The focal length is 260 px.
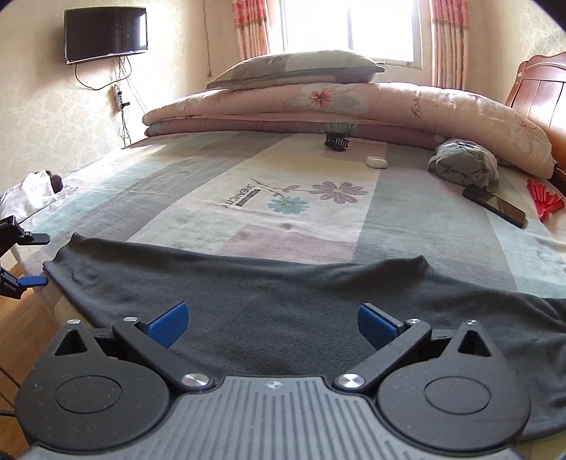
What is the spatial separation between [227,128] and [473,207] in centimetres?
96.6

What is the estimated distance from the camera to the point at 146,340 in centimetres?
7.2

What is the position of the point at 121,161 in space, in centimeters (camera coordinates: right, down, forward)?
(-60.1, -32.0, 87.3)

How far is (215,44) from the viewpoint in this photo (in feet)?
6.98

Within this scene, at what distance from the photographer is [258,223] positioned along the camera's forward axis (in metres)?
0.41

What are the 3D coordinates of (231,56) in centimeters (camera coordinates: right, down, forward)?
(-46.4, -200.3, 227.9)

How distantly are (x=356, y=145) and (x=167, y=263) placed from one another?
687 mm

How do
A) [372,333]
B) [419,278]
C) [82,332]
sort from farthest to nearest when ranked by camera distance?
1. [419,278]
2. [372,333]
3. [82,332]

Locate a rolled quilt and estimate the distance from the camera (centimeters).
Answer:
(353, 105), 75.8 centimeters

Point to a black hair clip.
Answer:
(336, 141)

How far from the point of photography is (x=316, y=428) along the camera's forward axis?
4.2 centimetres

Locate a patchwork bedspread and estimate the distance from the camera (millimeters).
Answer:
(283,205), 456 millimeters

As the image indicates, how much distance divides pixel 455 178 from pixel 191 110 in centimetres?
110.1

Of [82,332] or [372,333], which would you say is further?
[372,333]

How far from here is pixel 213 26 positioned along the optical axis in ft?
6.58

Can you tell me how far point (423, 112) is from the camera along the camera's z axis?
661 millimetres

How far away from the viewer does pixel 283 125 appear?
929mm

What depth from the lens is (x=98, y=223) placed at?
0.46 metres

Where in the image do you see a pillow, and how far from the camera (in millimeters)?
[293,67], 850 millimeters

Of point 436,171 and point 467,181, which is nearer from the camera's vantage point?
point 467,181

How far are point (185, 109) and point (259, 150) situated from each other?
62.3 cm
